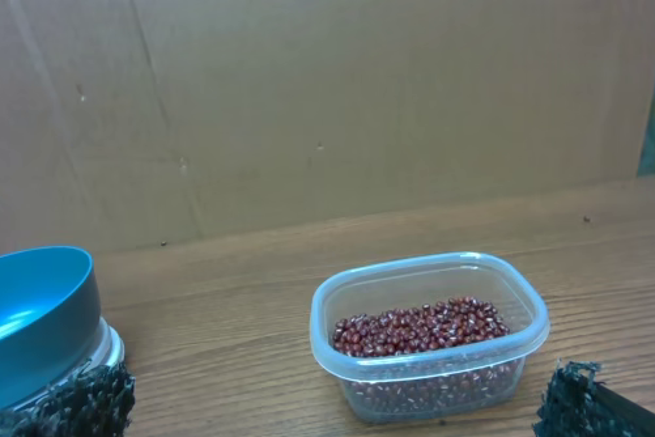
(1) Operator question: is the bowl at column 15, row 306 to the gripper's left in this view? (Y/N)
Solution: Y.
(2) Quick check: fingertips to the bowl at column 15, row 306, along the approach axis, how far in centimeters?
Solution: 26.0
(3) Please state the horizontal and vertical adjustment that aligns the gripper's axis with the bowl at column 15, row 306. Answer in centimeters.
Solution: 31.1 left, 15.8 down
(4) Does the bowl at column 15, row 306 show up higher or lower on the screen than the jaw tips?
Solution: Higher.
